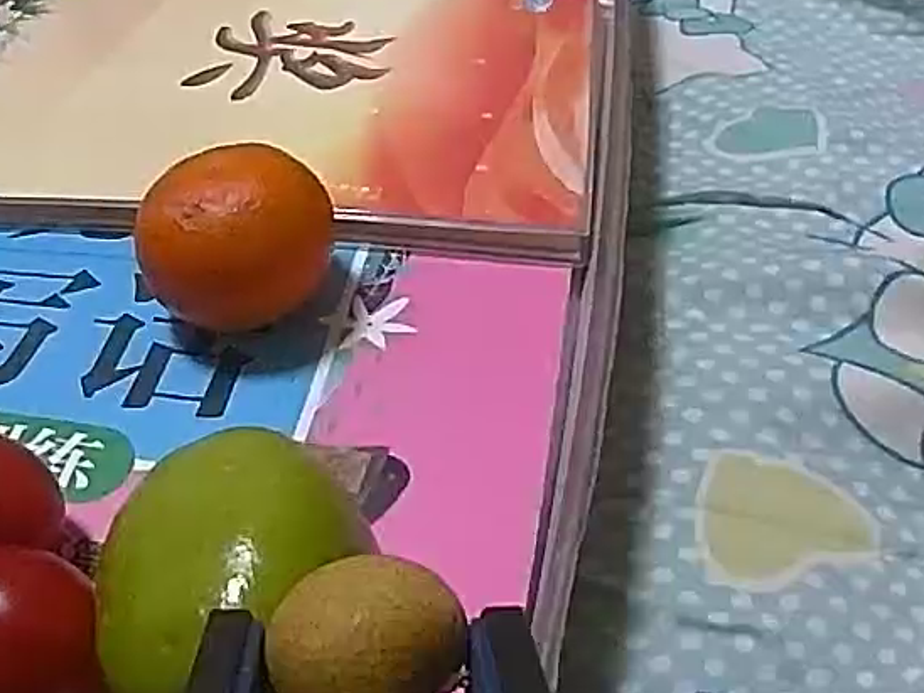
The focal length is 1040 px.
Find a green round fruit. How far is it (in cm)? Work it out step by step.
Location: (230, 520)
Endpoints: (97, 638), (318, 464)
Apparent size = sqrt((318 - 97)^2 + (638 - 464)^2) = 281 px
Actual size ≈ 4.1 cm
Depth = focal length * actual size / apparent size = 1040 * 4.1 / 281 = 15.2 cm
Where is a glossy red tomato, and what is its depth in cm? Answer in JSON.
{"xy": [5, 619], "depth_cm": 14.2}
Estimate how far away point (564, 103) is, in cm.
26.2
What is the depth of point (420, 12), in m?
0.302
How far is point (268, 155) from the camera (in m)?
0.210
